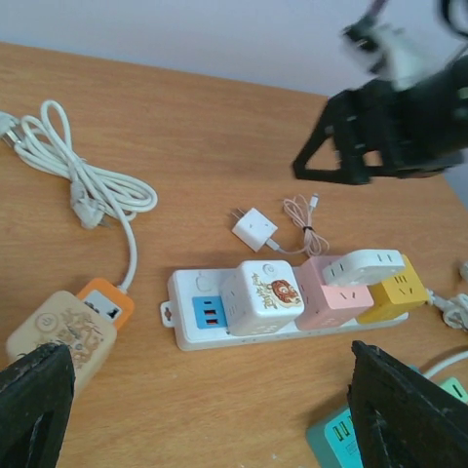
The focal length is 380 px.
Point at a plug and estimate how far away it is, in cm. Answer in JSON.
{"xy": [254, 229], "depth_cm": 47.3}
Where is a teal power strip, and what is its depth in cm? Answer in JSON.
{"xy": [332, 443], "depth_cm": 34.9}
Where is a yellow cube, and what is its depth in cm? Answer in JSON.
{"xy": [400, 292], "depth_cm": 40.7}
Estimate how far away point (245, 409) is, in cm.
37.0
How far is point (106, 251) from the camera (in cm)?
41.5
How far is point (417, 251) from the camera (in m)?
0.606
